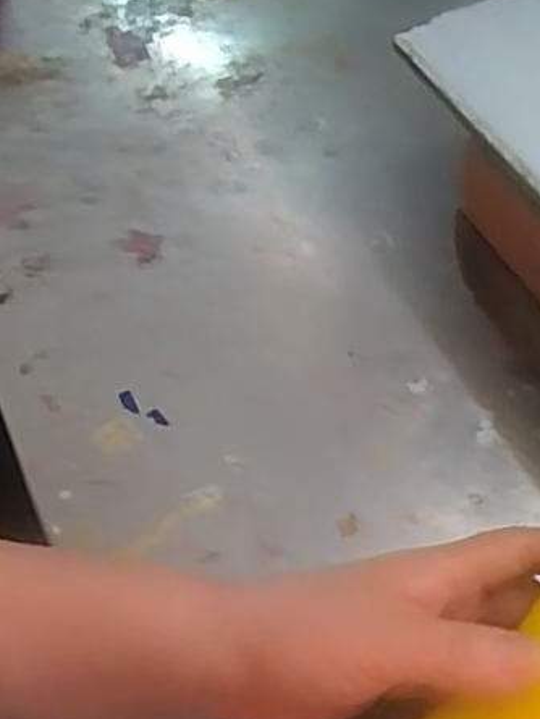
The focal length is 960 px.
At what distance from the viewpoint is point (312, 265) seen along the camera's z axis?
2.075ft

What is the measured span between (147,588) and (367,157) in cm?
40.4

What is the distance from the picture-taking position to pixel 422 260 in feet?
2.010

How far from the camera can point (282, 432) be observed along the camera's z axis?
21.85 inches

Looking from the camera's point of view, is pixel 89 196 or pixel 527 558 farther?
pixel 89 196

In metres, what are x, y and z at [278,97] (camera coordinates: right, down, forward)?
(0.007, -0.203, 0.738)

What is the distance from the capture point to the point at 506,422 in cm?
54.8

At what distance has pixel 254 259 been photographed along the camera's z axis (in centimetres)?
63.7

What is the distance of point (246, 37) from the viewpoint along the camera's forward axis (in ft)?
2.593

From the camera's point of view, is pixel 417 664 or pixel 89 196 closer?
pixel 417 664

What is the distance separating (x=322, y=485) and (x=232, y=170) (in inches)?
10.60

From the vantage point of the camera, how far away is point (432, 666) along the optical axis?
332 millimetres

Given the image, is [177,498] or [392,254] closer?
[177,498]

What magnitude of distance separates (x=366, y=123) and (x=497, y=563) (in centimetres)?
42.2

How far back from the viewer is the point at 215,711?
1.219 feet

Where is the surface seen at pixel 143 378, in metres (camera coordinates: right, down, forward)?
(-0.077, 0.012, 0.589)

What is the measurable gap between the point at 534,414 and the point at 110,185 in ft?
1.122

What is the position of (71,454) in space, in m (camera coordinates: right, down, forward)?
(-0.113, 0.055, 0.559)

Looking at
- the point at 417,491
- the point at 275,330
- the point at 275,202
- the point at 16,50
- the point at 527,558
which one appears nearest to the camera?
the point at 527,558

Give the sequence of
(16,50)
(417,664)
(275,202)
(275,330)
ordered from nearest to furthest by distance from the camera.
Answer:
(417,664)
(275,330)
(275,202)
(16,50)

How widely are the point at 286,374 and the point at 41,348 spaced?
156 mm

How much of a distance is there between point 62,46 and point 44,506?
0.424m

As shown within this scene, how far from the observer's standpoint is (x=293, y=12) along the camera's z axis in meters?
0.807
